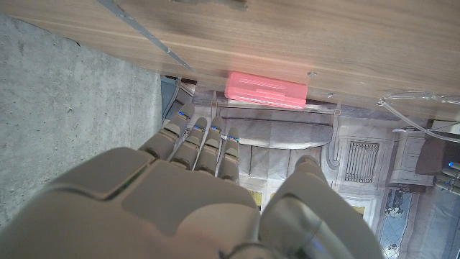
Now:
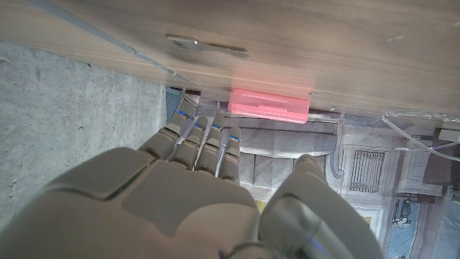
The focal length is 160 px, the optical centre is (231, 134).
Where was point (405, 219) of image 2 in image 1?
[397, 208]
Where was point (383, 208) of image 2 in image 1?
[376, 198]
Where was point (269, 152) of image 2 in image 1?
[265, 143]
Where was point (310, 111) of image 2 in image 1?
[307, 101]
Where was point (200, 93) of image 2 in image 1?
[196, 83]
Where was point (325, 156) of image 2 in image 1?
[321, 147]
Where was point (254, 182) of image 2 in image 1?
[250, 173]
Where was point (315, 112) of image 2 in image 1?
[312, 103]
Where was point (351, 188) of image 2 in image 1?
[345, 179]
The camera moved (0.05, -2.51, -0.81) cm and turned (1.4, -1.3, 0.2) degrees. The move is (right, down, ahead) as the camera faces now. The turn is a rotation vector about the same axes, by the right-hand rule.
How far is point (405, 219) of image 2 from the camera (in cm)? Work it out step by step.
In image 1: (397, 208)
Lens distortion: small, but non-square pixels can throw off triangulation
Depth ≈ 82.9 cm
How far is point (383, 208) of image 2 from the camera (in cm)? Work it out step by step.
In image 1: (376, 198)
Lens distortion: small, but non-square pixels can throw off triangulation
Depth ≈ 82.3 cm
